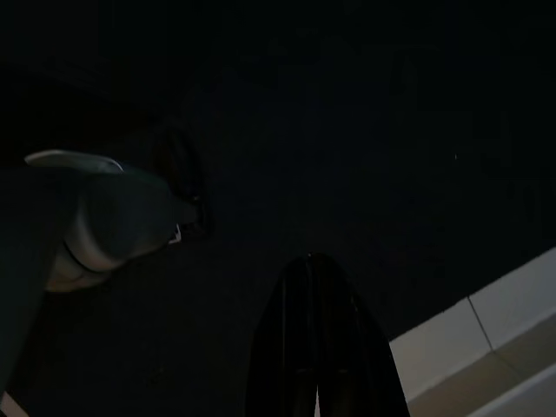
> Depth reading at the spot at pixel column 223, row 136? Report lengths in millimeters.
617 mm
> What distance is there between the spot at pixel column 179, row 314 and the spot at pixel column 222, row 125? Report lengths in millimeters.
352 mm
> Please estimate how far the spot at pixel column 265, row 188 lies from the spot at pixel column 160, row 116. Report lengths in millimeters.
219 mm
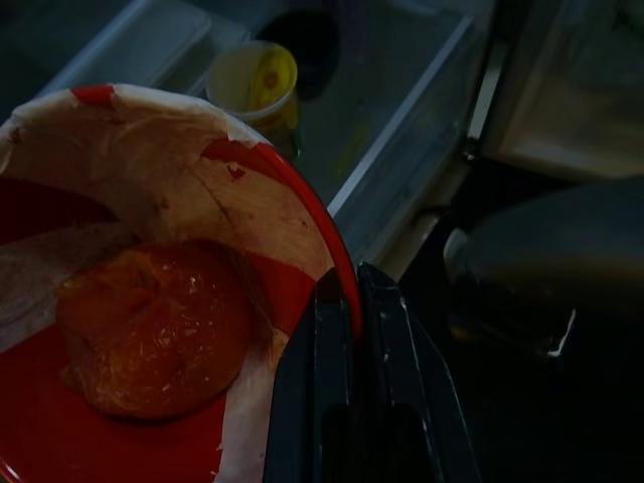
> Depth reading at the spot at pixel column 215, row 349? Report lengths in millimeters.
140 mm
> What distance is there between the spot at pixel column 44, row 355 and the spot at pixel column 215, row 349? Report lengths in millimeters.
67 mm
> Please estimate how far the spot at pixel column 189, row 176 lies from the spot at pixel column 104, row 114. Report lengths in millimeters.
36 mm
